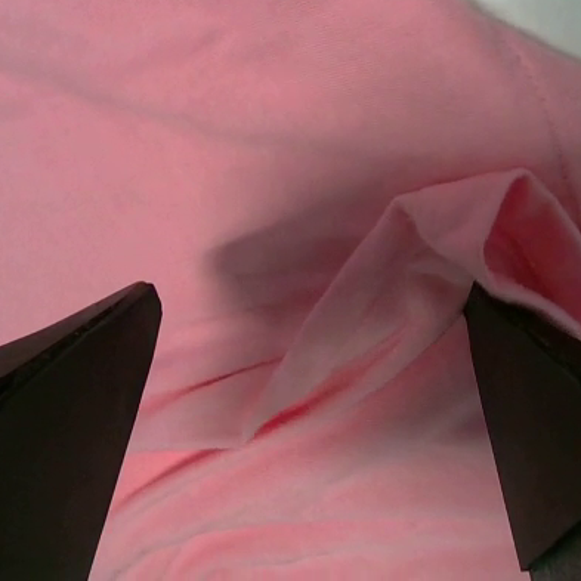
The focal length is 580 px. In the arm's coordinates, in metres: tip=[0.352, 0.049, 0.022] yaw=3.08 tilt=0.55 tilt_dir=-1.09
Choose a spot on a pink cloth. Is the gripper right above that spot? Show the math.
Pink cloth: at (175, 79)
Spot straight below the gripper: (321, 287)
Error right in the picture ≈ -0.041 m
Error up in the picture ≈ 0.052 m
Picture right, in the arm's axes = (cos(yaw), sin(yaw)) = (cos(3.08), sin(3.08)) = (-0.998, 0.062)
Picture up, in the arm's axes = (-sin(yaw), cos(yaw)) = (-0.062, -0.998)
Move = error right · picture right + error up · picture up = -0.041 · (-0.998, 0.062) + 0.052 · (-0.062, -0.998) = (0.038, -0.054) m
New position = tip + move = (0.352, 0.049) + (0.038, -0.054) = (0.390, -0.005) m
Distance to move = √(0.038² + (-0.054)²) = 0.066 m
Lined up (within 0.02 m)? 0.066 ≥ 0.02, so no
